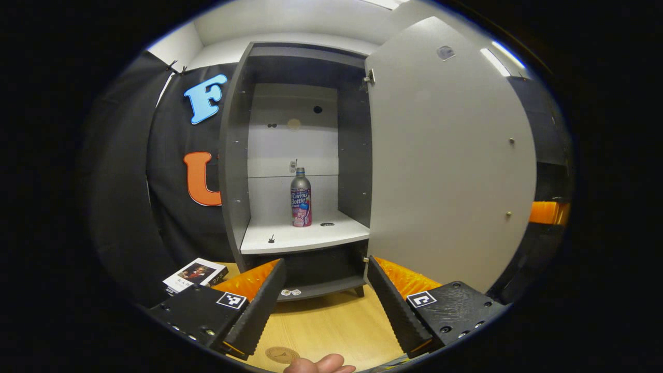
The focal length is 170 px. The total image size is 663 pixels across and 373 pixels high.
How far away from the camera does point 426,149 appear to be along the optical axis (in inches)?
9.93

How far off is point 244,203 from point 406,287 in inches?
18.27

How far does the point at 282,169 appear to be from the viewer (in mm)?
576

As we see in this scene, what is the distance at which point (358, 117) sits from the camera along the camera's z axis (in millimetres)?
461

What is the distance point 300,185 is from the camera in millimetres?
474

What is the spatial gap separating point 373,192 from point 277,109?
0.495m

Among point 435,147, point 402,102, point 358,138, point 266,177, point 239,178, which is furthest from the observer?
point 266,177

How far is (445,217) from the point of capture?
0.222m

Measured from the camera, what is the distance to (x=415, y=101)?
0.252 metres

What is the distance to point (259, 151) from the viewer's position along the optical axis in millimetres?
544

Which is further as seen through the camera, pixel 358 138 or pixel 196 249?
pixel 196 249

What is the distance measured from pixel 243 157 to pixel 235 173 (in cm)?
13.5

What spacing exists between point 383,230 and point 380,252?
71 millimetres

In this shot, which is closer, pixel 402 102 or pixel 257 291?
pixel 257 291

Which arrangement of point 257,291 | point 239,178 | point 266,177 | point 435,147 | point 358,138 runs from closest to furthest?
point 257,291 < point 435,147 < point 239,178 < point 358,138 < point 266,177

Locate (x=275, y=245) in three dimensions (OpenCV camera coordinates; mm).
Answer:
(-120, 147, 340)

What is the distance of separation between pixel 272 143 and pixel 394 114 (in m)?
0.426

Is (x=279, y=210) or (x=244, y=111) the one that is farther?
(x=279, y=210)

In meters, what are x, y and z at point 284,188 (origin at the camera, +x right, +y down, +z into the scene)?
(-0.161, 0.002, 0.585)

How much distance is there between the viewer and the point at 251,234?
0.393m

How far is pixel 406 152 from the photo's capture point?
30.1 cm

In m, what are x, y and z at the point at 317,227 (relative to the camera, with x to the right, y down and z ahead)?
(-0.035, 0.129, 0.472)

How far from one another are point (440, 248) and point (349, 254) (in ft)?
1.233
